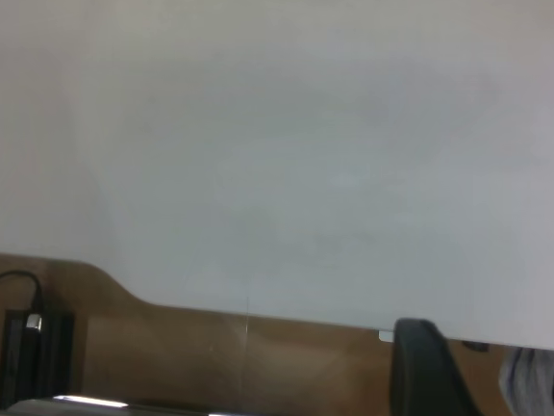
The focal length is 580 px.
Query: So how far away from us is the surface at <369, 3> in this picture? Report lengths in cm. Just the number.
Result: 46
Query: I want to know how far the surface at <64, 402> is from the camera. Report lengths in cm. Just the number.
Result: 108
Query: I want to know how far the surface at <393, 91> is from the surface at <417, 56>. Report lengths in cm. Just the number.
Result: 3
